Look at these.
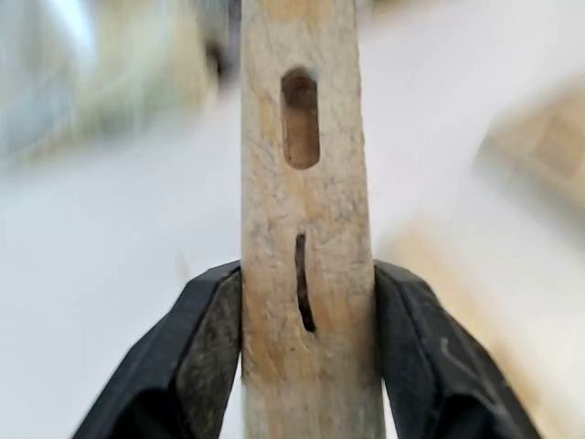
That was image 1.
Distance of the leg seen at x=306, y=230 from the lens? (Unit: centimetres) 8.0
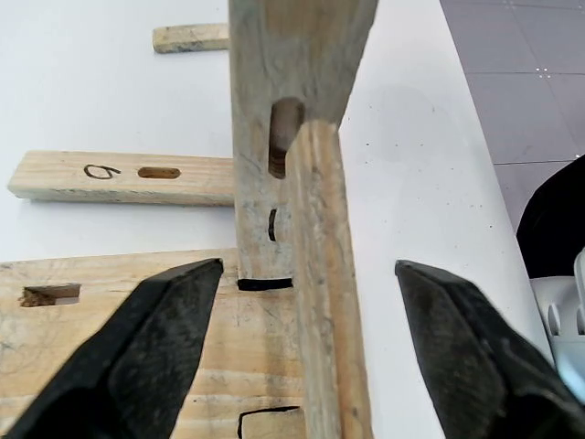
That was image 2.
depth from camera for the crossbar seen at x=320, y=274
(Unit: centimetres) 6.8
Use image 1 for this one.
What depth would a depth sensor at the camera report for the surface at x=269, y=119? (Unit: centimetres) 8.5
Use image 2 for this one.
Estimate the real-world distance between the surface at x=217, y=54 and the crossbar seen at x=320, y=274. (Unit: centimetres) 30.7
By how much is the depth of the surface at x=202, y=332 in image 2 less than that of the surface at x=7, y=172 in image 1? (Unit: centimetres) 23.5
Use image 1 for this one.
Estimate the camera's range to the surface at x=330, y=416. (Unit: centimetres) 7.7
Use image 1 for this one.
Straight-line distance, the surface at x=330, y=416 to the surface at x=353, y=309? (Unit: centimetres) 3.0
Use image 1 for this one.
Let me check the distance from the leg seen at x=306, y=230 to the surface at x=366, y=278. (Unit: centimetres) 2.2
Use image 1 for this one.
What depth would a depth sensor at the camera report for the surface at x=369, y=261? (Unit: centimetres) 8.0
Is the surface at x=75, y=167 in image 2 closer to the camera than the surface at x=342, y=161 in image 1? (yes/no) no
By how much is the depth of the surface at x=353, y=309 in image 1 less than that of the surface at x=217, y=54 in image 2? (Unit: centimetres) 20.6
